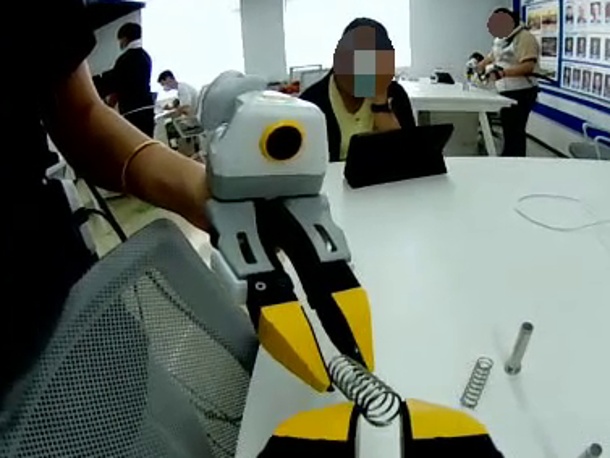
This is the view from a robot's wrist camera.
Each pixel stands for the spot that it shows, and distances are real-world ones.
Could you work out the distance between the spot at pixel <182, 28> and the spot at pixel <206, 316>?
=> 541.6 cm
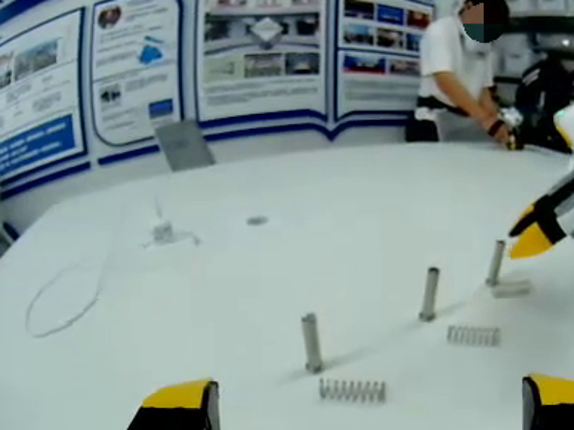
Could you work out the distance between the spot at pixel <521, 139> and the spot at pixel <570, 281>?
=> 122.7 cm
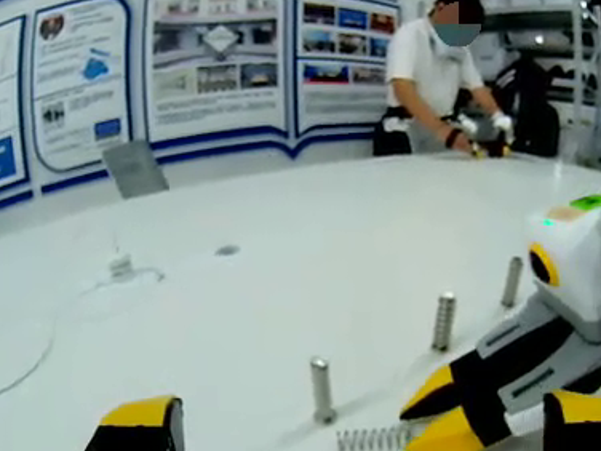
Could you work out the distance between the spot at pixel <170, 83> and the spot at pixel <224, 85>?
=> 35.9 cm
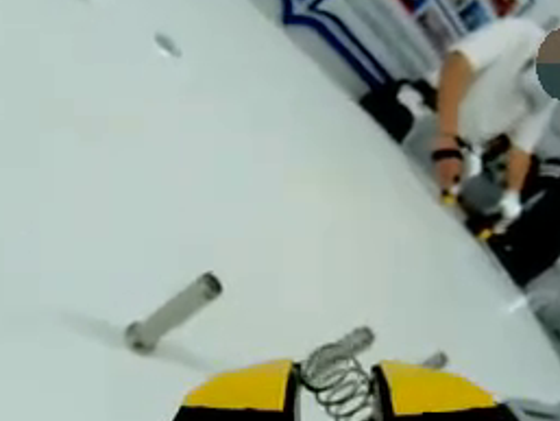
Could you work out the distance between the spot at pixel <256, 66> and the spot at pixel <478, 83>?
=> 105.1 cm
